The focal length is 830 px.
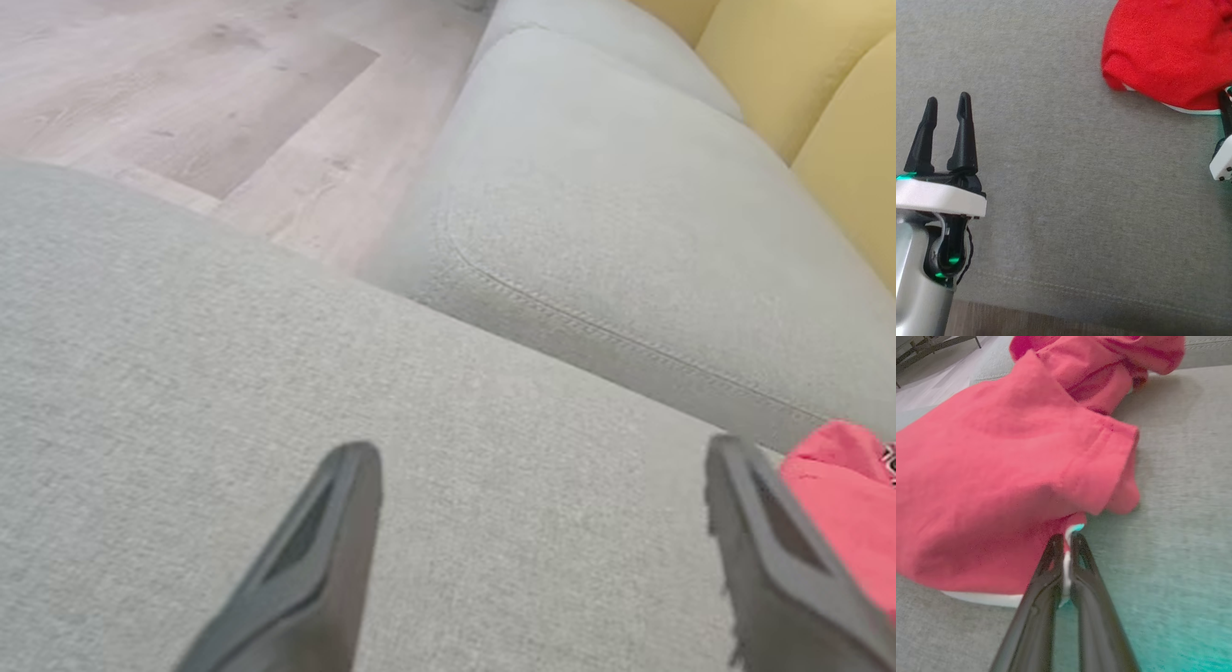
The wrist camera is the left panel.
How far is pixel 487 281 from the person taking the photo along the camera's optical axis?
1.904 feet

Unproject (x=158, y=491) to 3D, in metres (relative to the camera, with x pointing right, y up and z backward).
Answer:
(-0.084, -0.046, -0.248)

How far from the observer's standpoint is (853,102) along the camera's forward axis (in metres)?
1.38

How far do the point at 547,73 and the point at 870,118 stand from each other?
575 mm

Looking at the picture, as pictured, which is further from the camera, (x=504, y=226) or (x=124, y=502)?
(x=504, y=226)

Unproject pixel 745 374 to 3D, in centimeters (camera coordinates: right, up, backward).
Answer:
(21.8, -2.8, -58.6)

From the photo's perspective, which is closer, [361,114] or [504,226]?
[504,226]

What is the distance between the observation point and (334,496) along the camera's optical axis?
0.10 meters

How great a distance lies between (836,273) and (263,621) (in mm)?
846

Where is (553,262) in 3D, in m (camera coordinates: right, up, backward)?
(0.077, 0.054, -0.599)

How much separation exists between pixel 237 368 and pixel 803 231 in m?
0.78

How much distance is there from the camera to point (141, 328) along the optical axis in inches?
12.43

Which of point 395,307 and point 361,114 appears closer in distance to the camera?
point 395,307

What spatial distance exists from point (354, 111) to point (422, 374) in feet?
5.15

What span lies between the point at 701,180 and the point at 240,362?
71.2 centimetres

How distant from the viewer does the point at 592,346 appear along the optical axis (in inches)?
22.56

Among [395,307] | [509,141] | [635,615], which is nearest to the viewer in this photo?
[635,615]

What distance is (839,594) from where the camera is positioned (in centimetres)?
7.3

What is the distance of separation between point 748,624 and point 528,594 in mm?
186

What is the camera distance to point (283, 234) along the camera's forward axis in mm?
1235

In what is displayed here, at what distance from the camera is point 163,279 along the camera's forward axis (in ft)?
1.16

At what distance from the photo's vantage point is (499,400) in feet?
1.18

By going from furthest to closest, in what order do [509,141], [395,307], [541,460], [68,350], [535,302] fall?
1. [509,141]
2. [535,302]
3. [395,307]
4. [541,460]
5. [68,350]
